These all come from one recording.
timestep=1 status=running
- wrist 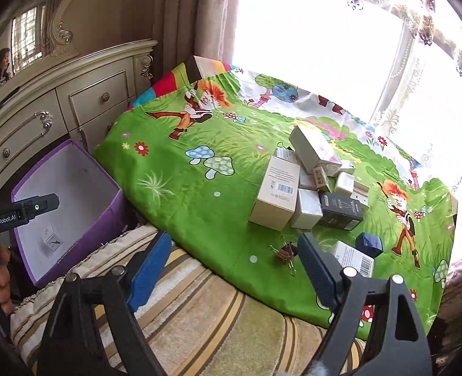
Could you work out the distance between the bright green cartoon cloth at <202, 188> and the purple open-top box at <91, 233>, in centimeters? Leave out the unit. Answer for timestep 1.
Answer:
19.2
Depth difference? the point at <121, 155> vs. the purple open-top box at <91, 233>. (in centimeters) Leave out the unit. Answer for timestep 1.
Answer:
8.3
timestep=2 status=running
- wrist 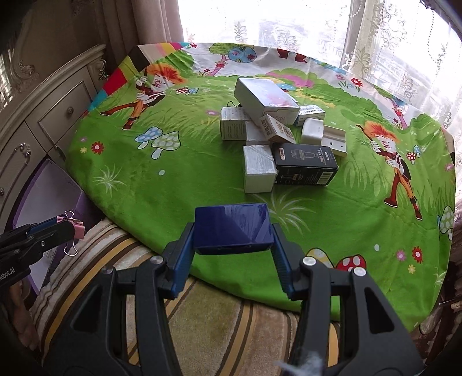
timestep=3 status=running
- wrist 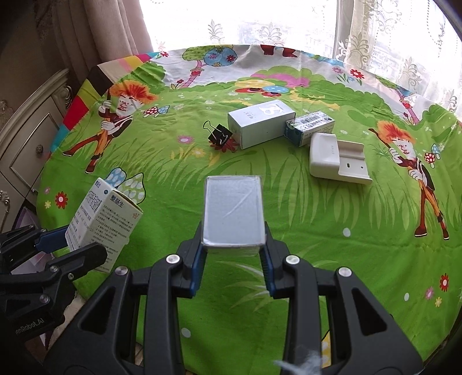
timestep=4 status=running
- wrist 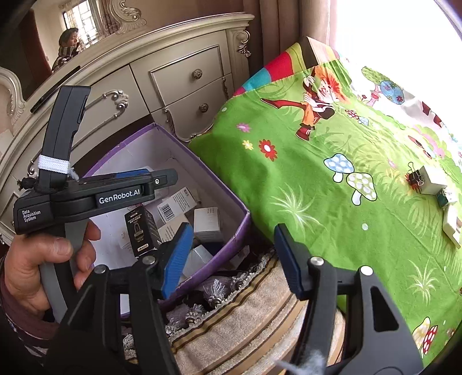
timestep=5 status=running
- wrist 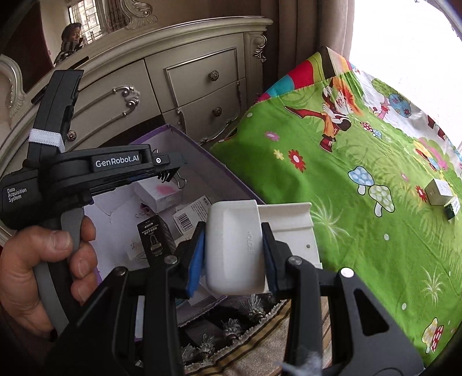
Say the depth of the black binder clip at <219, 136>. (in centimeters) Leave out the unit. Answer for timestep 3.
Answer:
22.1
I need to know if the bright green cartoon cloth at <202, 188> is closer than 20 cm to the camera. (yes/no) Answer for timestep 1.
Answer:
no
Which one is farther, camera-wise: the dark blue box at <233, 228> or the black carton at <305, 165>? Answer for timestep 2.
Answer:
black carton
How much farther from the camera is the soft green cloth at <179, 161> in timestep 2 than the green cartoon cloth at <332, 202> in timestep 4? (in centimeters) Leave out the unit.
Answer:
4.7
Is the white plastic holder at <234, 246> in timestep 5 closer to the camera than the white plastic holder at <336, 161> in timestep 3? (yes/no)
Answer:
yes
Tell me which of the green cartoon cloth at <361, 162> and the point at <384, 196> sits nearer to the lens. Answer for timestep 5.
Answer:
point at <384, 196>
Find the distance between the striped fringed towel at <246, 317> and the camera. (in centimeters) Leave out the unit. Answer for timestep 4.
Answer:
12.2
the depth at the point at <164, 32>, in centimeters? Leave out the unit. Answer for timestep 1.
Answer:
42.2
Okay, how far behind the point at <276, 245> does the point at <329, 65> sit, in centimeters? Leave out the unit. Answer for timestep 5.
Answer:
22.1
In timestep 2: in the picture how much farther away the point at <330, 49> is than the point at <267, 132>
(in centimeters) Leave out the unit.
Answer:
22.9
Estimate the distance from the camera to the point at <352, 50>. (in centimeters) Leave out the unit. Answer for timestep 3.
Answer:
31.3
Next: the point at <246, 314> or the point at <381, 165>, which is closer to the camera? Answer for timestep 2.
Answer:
point at <246, 314>
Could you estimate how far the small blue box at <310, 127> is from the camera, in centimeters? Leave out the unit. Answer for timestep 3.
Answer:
20.5
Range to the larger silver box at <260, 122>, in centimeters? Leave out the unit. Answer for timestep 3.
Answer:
20.6
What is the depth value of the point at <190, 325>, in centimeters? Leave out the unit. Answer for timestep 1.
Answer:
12.3
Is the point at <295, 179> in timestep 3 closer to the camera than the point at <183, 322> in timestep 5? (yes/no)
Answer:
no
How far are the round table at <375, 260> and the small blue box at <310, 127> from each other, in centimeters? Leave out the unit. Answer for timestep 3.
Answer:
17.6
